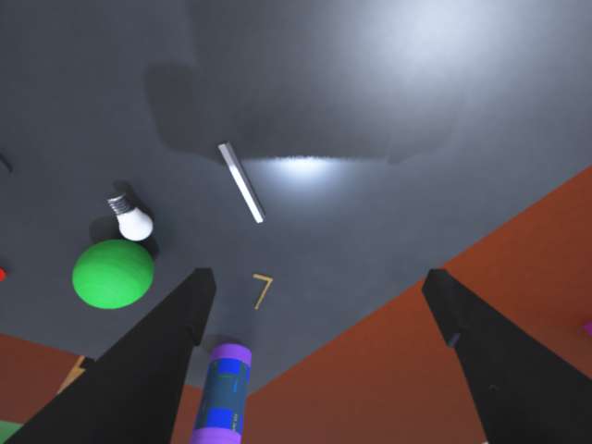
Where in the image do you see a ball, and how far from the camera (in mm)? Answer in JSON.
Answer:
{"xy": [113, 274], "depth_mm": 169}

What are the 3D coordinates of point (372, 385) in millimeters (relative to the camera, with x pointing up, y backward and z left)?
(-1482, -2451, -693)

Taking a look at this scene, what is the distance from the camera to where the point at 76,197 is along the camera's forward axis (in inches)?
7.11

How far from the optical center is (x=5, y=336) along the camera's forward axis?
6.427 ft

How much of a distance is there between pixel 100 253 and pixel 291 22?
0.17m

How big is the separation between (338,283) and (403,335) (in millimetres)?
2045

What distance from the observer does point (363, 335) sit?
196.8 centimetres

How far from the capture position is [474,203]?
18.4 cm

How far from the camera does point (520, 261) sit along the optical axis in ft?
5.01

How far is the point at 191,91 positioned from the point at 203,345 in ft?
0.83

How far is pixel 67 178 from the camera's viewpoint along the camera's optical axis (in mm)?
172

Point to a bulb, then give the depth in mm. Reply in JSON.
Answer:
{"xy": [129, 216], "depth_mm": 172}

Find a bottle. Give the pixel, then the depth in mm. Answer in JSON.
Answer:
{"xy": [223, 397], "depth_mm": 247}

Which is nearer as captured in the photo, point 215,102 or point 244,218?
point 215,102

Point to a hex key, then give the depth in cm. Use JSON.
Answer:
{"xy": [265, 289], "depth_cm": 23.2}

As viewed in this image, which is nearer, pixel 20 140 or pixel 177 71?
pixel 177 71

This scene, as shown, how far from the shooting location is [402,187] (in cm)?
17.7

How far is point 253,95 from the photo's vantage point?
144mm

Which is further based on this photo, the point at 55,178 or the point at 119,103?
the point at 55,178

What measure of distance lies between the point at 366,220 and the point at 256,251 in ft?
0.28

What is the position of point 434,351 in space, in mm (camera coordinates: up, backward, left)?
(-1016, -2110, -1081)
